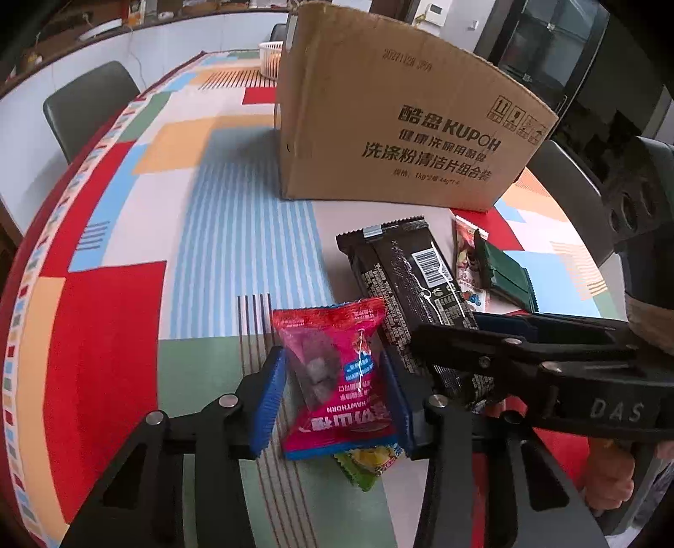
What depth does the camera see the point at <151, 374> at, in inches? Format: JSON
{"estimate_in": 4}

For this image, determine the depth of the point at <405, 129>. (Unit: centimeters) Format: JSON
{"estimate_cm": 15}

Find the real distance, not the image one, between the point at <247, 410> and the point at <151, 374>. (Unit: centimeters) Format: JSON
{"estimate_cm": 8}

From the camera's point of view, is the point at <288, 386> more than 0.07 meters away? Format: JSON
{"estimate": true}

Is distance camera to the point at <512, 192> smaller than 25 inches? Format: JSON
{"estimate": true}

